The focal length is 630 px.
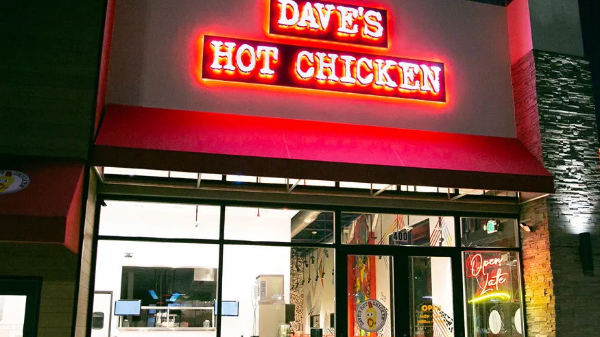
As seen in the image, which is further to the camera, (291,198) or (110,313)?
(110,313)

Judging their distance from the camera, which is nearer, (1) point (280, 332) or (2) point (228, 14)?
(2) point (228, 14)

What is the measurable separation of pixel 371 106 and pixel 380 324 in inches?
120

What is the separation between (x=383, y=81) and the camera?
354 inches

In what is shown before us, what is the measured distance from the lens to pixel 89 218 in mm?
7512

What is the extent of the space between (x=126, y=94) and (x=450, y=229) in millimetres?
4813

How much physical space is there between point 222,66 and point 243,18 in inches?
33.2

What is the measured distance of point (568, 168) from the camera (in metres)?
8.90

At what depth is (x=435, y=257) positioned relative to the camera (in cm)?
888

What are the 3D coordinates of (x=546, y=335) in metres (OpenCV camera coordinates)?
(3.40, 2.30, 8.42)

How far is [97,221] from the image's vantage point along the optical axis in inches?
313

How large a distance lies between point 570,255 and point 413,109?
119 inches

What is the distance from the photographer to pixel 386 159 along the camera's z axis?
314 inches

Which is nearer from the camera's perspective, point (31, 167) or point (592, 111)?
point (31, 167)

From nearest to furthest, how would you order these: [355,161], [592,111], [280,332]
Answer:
[355,161] → [592,111] → [280,332]

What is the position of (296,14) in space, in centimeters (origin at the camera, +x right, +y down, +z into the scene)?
(-4, -218, 896)

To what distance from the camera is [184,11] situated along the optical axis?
8661mm

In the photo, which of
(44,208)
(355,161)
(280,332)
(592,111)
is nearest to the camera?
(44,208)

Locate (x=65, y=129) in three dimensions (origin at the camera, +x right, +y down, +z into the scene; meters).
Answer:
(-2.59, -0.44, 7.24)

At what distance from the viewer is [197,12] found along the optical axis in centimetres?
870

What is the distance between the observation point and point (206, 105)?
8.37 meters

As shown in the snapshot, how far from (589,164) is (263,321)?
622cm

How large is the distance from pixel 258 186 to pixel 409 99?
8.44ft
